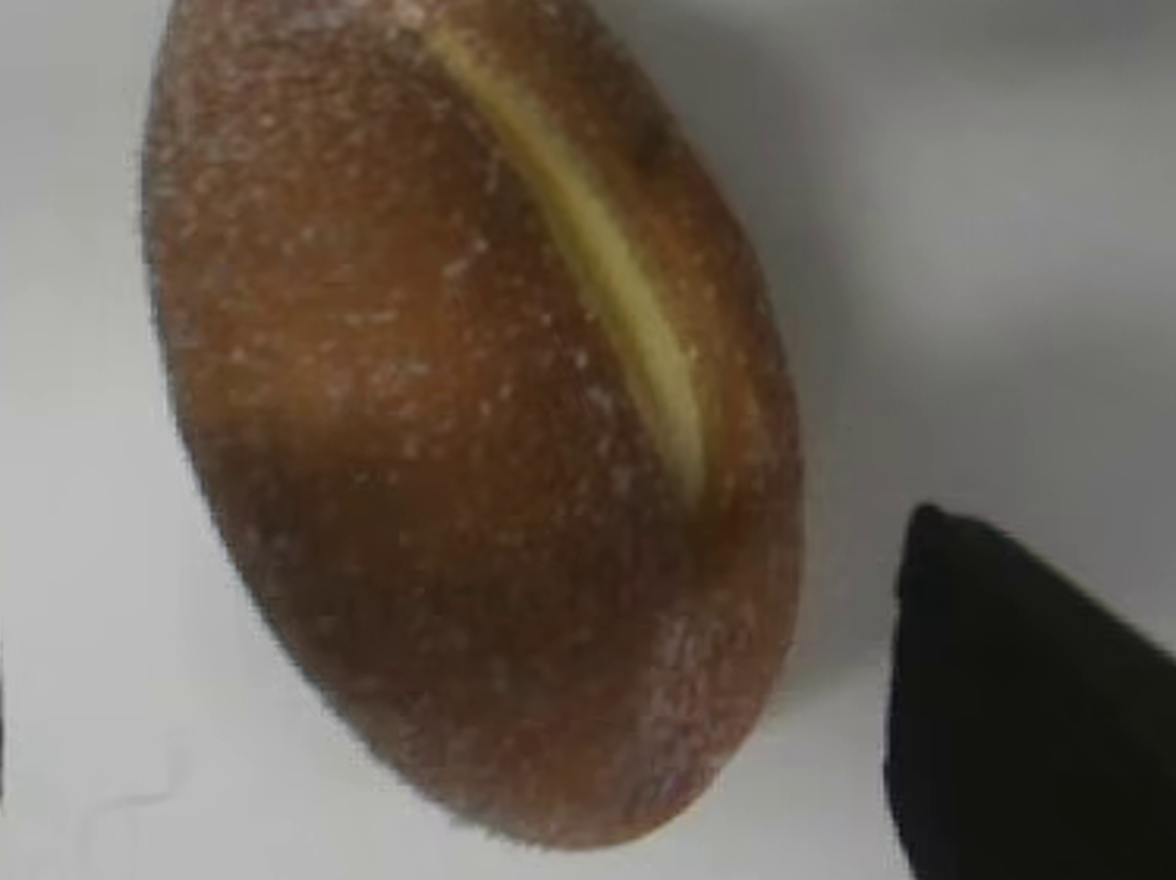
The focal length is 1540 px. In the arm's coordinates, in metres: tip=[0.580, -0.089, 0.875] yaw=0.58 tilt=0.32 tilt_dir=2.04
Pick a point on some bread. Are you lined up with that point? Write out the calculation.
Bread: pixel (482, 388)
Spot straight below the gripper: (428, 552)
Error right in the image ≈ 0.005 m
Error up in the image ≈ 0.016 m
Image right, in the arm's axes = (cos(yaw), sin(yaw)) = (cos(0.58), sin(0.58)) = (0.836, 0.548)
Image up, in the arm's axes = (-sin(yaw), cos(yaw)) = (-0.548, 0.836)
Move = error right × image right + error up × image up = 0.005 × (0.836, 0.548) + 0.016 × (-0.548, 0.836) = (-0.005, 0.016) m
Target = tip + move = (0.580, -0.089) + (-0.005, 0.016) = (0.575, -0.073) m
Length of the move = √((-0.005)² + 0.016²) = 0.017 m
Lined up (within 0.02 m)? 0.017 < 0.02, so yes
